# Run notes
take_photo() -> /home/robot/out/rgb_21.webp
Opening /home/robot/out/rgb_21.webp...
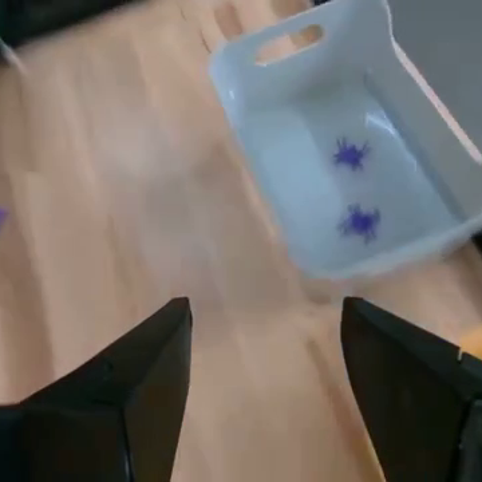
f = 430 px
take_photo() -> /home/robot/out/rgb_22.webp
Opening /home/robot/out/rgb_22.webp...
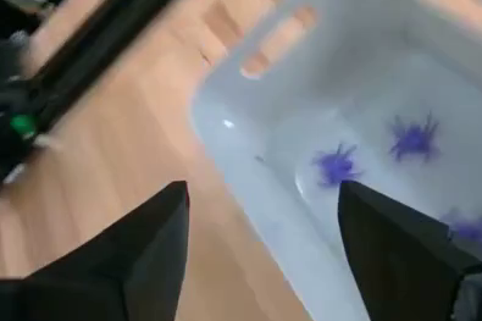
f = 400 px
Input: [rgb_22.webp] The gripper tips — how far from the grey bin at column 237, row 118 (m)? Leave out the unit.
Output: 0.136
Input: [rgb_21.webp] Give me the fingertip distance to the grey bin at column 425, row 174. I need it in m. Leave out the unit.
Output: 0.262
